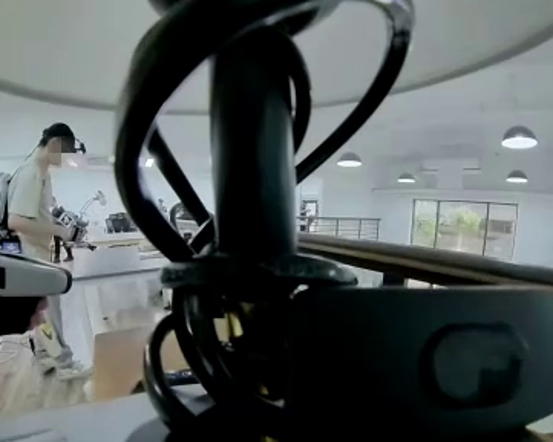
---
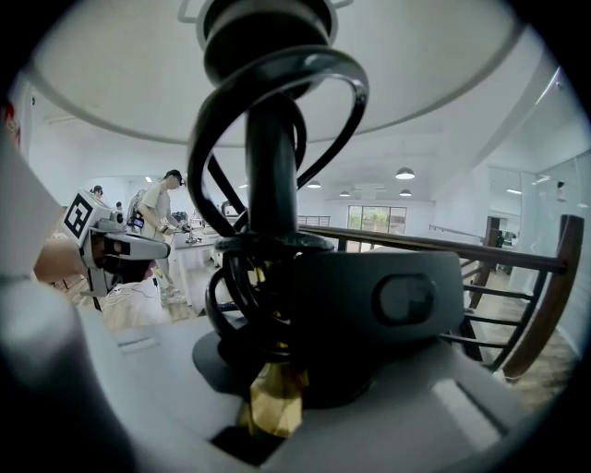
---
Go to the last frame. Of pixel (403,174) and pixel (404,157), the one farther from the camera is pixel (404,157).
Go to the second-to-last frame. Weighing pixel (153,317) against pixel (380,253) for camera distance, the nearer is pixel (380,253).
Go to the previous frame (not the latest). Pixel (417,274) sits 46.0 cm from the camera.
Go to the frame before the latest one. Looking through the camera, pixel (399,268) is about 49.9 cm away.
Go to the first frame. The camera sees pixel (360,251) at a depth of 58.6 cm.
